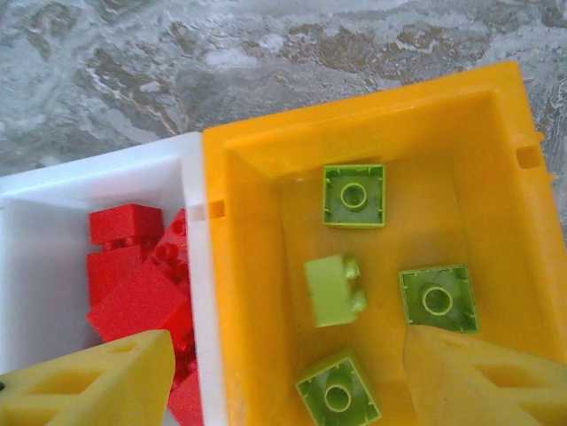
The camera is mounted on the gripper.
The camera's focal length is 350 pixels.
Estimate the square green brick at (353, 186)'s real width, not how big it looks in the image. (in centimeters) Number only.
3.1
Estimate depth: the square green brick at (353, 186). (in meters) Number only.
0.181
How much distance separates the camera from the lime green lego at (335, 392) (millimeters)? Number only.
172
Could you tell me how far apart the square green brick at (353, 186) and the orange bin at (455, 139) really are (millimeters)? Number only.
53
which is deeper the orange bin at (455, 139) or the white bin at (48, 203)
white bin
